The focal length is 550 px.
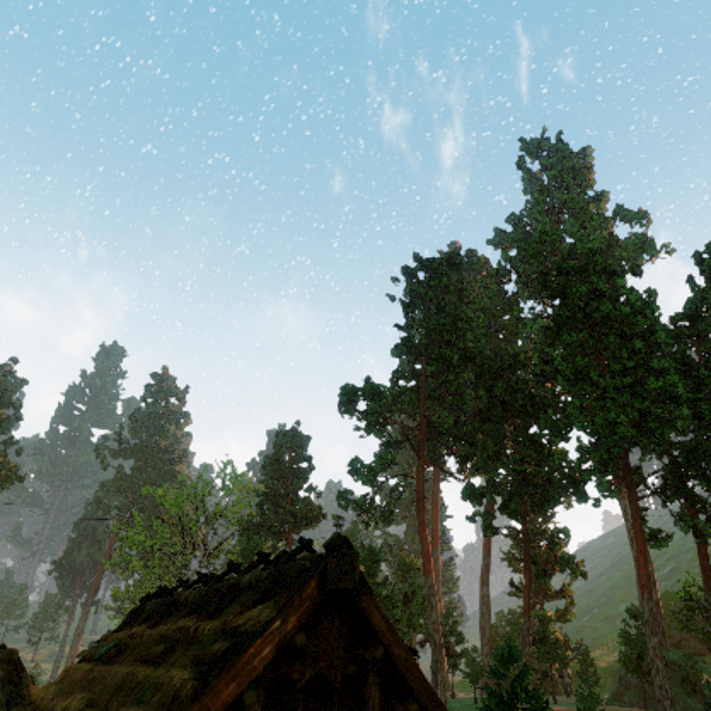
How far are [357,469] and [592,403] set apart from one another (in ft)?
57.5

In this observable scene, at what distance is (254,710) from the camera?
26.4 feet

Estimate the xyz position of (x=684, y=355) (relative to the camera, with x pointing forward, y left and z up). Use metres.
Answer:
(34.07, -21.70, 0.01)

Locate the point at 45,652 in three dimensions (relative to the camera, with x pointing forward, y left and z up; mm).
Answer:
(84301, 44554, -43098)

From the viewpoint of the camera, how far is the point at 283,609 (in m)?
8.49

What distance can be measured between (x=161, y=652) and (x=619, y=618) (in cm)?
6972

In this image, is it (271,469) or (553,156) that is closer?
(271,469)

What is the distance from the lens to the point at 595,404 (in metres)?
34.3

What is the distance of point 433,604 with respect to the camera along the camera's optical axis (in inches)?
1411

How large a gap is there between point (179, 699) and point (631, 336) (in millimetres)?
34077

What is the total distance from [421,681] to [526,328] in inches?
1642

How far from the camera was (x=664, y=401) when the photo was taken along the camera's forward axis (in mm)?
28989

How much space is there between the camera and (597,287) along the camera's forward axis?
34.0 meters

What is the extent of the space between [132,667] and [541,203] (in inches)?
2395

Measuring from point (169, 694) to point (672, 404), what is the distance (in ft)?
95.6

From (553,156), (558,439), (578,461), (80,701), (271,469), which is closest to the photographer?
(80,701)

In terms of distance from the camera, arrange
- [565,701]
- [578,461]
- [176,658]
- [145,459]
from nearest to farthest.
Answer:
[176,658]
[578,461]
[565,701]
[145,459]

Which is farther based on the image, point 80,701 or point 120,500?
point 120,500

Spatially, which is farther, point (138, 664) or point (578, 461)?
point (578, 461)

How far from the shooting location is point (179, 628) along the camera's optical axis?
11256 mm

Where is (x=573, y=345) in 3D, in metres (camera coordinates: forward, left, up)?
(33.22, -13.85, 0.66)

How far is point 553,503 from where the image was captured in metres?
32.2

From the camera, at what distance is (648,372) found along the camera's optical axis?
31.4 m
